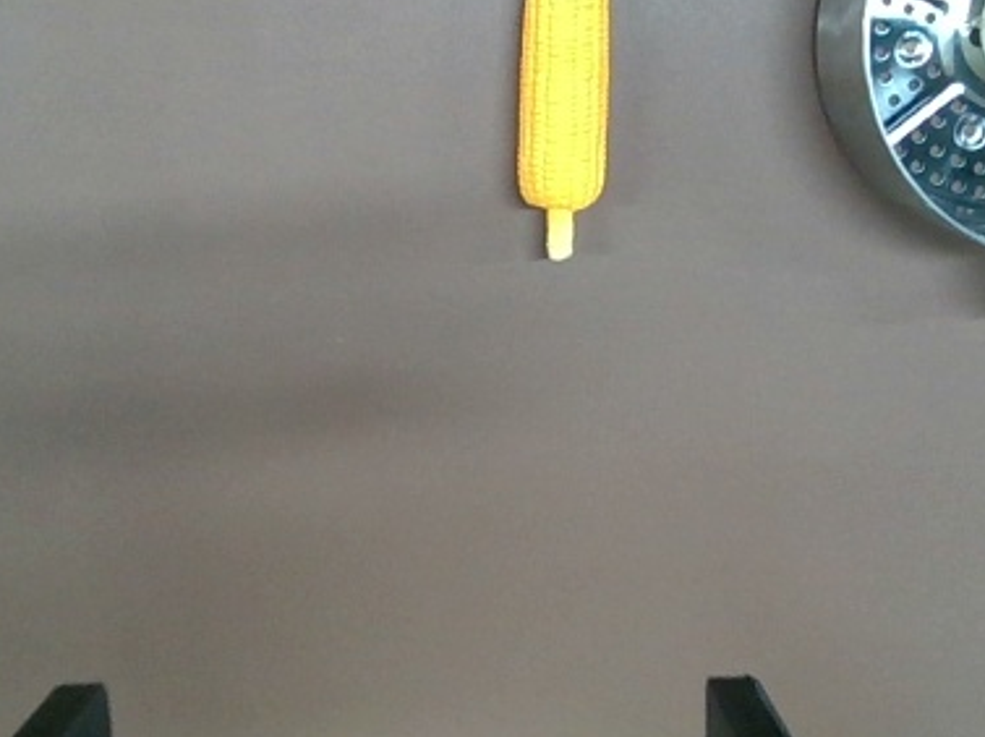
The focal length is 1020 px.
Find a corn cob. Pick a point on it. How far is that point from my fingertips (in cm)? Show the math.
Where the fingertips would meet: pixel (412, 696), depth ≈ 16.4 cm
Corn cob: pixel (568, 24), depth ≈ 53.0 cm
Forward = object depth - fingertip depth = 53.0 - 16.4 = 36.6 cm
Right of the fingertips ≈ 5.7 cm
Down from the fingertips ≈ -21.9 cm
Straight-line distance = sqrt(forward^2 + right^2 + down^2) = sqrt(36.6^2 + 5.7^2 + (-21.9)^2) = 43.0 cm
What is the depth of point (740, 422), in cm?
62.0
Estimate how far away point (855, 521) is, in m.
0.636
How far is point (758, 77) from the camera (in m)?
0.569
